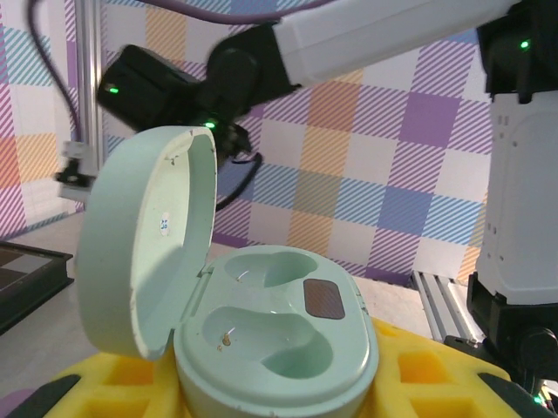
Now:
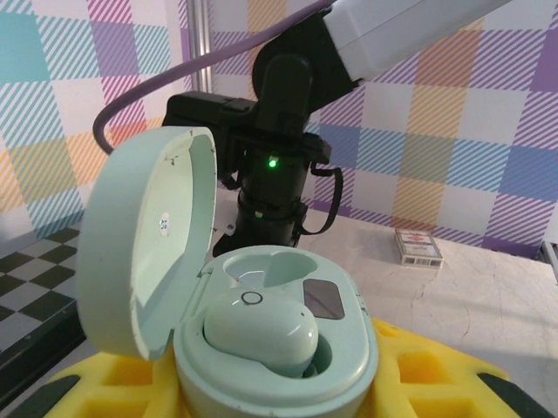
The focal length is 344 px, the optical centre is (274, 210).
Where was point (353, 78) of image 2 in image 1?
moved
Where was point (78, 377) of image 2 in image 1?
on the gripper
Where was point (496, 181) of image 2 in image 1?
[375, 217]
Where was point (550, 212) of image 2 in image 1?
[417, 245]
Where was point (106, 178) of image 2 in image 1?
on the gripper
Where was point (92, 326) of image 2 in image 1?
on the gripper
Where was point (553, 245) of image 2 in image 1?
[420, 273]
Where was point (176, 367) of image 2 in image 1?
on the gripper
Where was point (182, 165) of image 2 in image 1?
moved
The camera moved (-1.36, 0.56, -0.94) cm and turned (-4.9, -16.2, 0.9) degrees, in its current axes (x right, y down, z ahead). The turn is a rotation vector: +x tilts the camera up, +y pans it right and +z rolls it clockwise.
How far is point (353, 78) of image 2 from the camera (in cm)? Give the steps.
Same point in image 1: it moved, so can't triangulate
Depth ~ 23.4 cm
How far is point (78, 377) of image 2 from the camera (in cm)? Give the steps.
Same point in image 1: it moves with the camera, so can't triangulate
Depth ~ 6.0 cm
